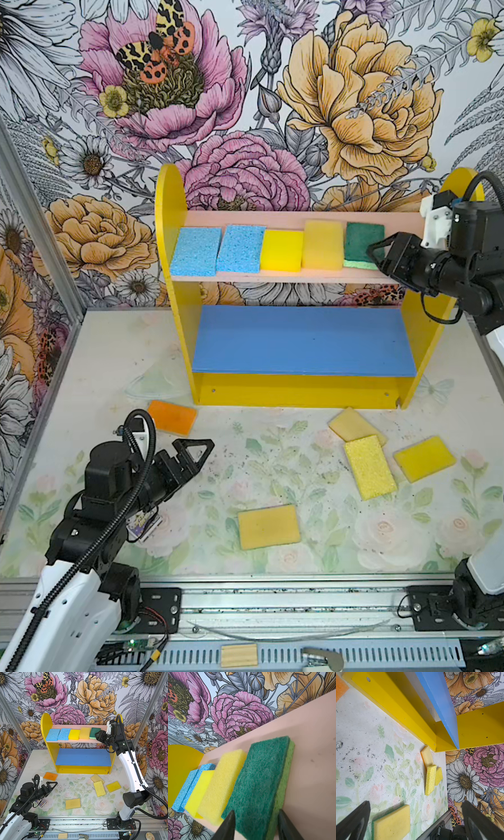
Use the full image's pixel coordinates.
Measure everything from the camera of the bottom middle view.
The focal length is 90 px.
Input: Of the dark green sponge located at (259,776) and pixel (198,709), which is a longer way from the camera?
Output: pixel (198,709)
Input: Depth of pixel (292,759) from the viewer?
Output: 120 mm
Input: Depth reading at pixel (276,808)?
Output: 86 mm
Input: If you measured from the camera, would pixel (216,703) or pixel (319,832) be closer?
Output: pixel (319,832)
